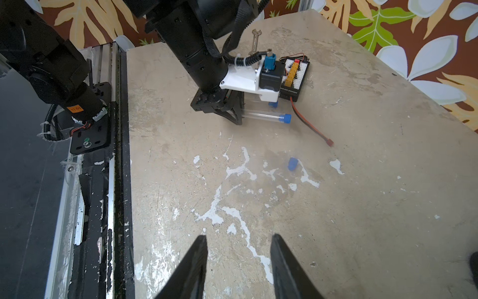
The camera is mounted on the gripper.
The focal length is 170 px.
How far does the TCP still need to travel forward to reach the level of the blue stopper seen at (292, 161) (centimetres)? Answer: 21.1 centimetres.
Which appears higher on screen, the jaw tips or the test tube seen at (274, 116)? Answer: The test tube seen at (274, 116).
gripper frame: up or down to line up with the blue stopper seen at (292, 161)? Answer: Down.
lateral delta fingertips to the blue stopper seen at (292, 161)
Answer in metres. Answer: Right: 0.101 metres.
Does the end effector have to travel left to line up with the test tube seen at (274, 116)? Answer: No.
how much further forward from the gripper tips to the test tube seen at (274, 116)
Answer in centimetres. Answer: 27.2 centimetres.
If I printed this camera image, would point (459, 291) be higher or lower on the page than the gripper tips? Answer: Lower.
